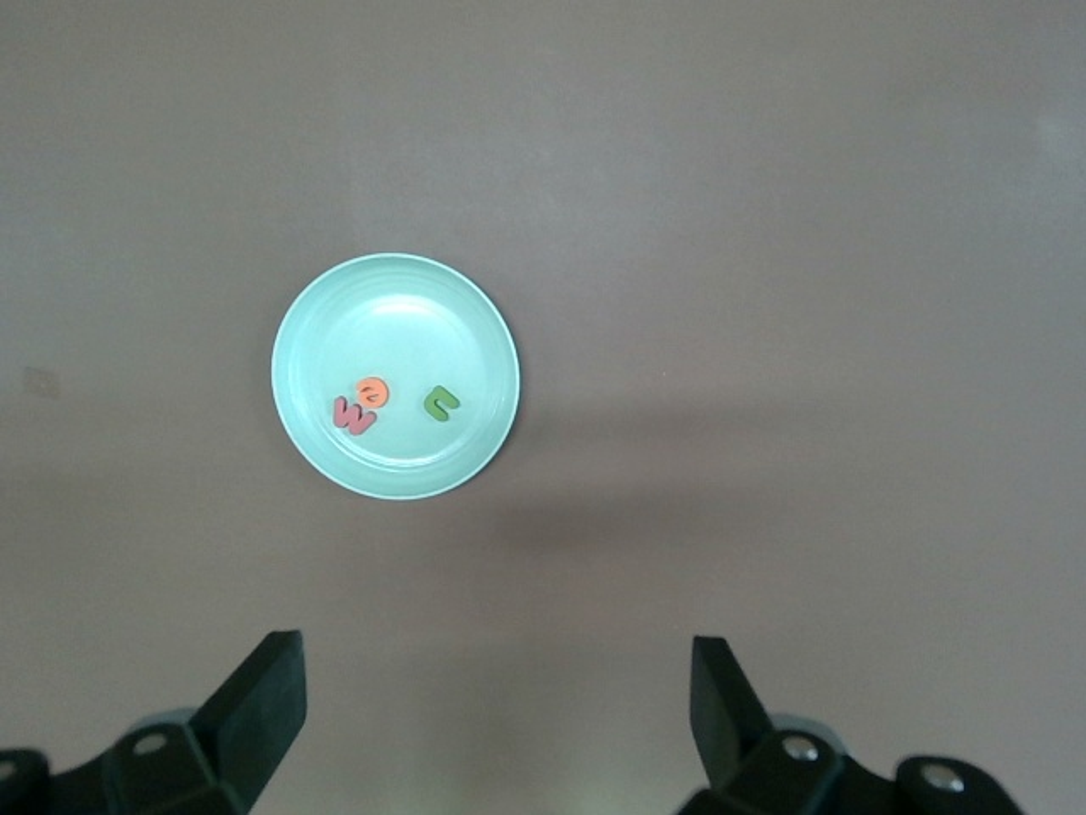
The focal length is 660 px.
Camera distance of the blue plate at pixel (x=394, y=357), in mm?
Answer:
I'd estimate 542 mm.
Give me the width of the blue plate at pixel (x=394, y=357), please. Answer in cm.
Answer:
About 19.8 cm.
